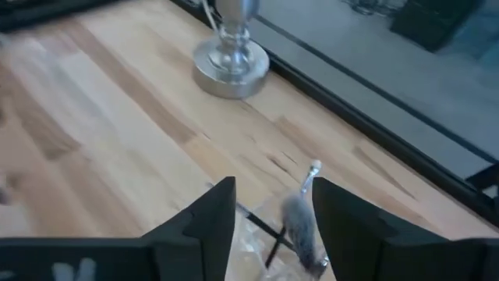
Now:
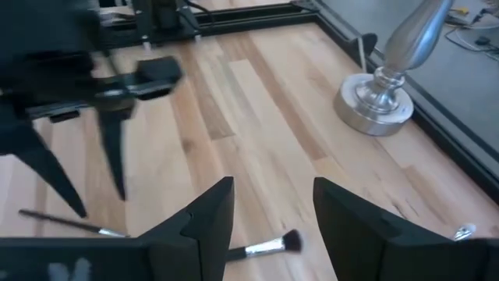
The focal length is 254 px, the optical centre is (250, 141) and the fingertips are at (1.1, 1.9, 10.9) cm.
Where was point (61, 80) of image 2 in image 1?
out of view
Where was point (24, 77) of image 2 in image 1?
out of view
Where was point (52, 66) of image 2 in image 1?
out of view
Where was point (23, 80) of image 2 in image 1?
out of view
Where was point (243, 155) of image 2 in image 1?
[96, 167]
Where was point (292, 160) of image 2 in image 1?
[159, 152]
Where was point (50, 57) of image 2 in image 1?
out of view
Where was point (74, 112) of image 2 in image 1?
out of view
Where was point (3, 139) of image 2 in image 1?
out of view
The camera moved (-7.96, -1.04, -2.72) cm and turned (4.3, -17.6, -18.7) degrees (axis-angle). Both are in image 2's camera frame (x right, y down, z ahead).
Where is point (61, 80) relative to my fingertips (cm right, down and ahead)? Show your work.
Match in image 1: out of view, so can't triangulate
Estimated depth: about 17.1 cm
Right of the camera: about -12.9 cm
Down from the camera: about -4.2 cm
Offset = (right, down, depth) - fingertips = (-12.9, -4.2, 17.1) - (1.1, 1.9, 10.9) = (-14.0, -6.1, 6.2) cm
If I closed now, would that point be between the fingertips? no
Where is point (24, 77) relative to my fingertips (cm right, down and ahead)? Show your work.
Match in image 1: out of view, so can't triangulate
Estimated depth: about 16.3 cm
Right of the camera: about -14.7 cm
Down from the camera: about -4.1 cm
Offset = (right, down, depth) - fingertips = (-14.7, -4.1, 16.3) - (1.1, 1.9, 10.9) = (-15.8, -6.0, 5.4) cm
If I closed now, would that point be between the fingertips? no
